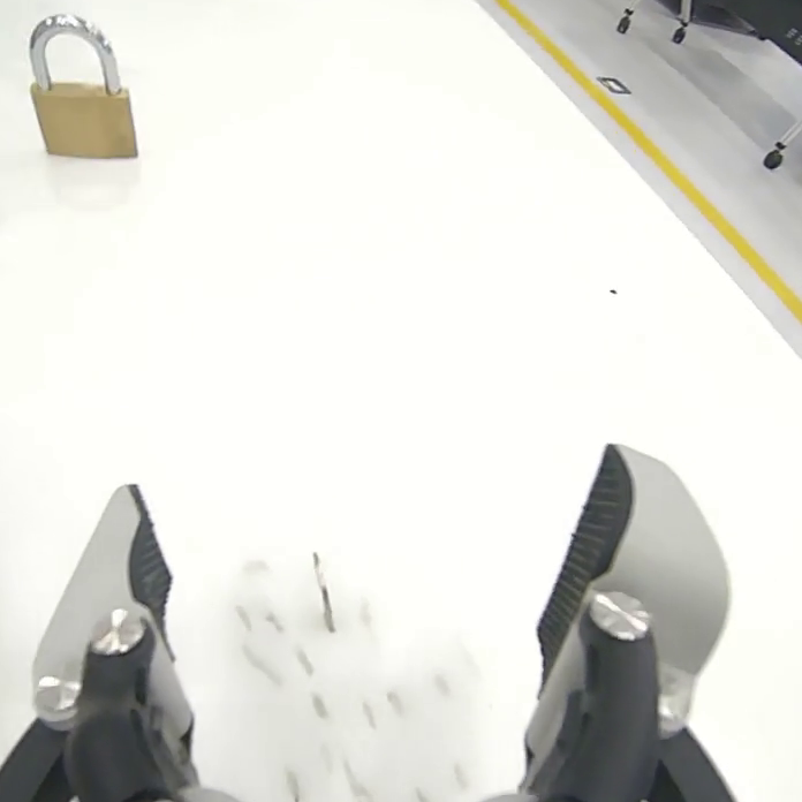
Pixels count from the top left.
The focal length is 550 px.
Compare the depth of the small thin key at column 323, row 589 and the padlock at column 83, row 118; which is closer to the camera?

It looks like the small thin key is nearer.

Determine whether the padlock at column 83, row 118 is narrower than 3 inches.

yes

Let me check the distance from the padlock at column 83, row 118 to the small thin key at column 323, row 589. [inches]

Roughly 10.2 inches.

